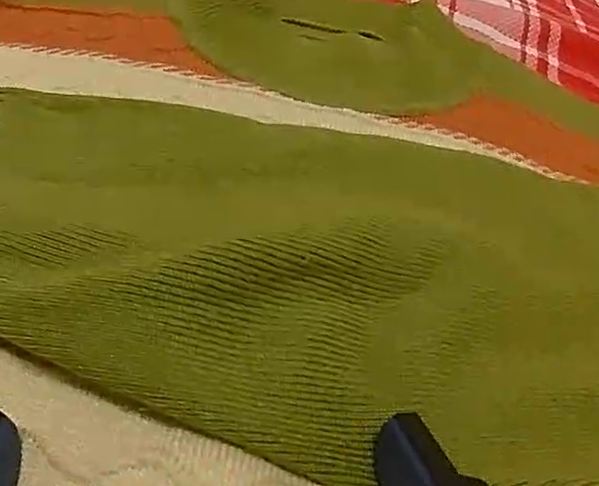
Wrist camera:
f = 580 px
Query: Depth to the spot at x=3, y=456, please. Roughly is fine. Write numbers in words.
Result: eighty-six millimetres
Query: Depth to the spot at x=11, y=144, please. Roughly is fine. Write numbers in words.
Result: one hundred forty-five millimetres
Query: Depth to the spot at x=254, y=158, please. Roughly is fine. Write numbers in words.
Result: one hundred sixty-one millimetres
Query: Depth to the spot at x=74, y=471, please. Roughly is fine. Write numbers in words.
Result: ninety-three millimetres
